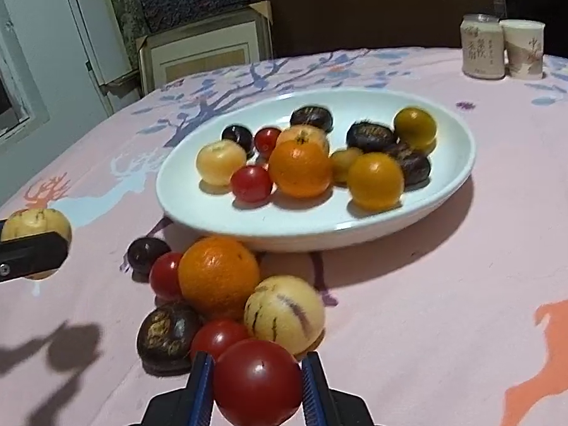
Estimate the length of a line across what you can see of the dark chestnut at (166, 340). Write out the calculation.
Physical size ≈ 4.0 cm
Endpoints: (159, 375), (174, 303)
Size in the image = √((174 - 159)² + (375 - 303)²) = 74 px
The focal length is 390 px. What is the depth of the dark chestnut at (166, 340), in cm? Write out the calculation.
Depth = focal length · physical size / size in the image = 390 · 4.0 / 74 = 21.1 cm
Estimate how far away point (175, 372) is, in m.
0.201
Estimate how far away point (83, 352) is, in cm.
22.8
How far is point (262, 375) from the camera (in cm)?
11.1
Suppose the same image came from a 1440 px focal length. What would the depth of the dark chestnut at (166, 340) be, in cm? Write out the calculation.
Depth = focal length · physical size / size in the image = 1440 · 4.0 / 74 = 77.8 cm
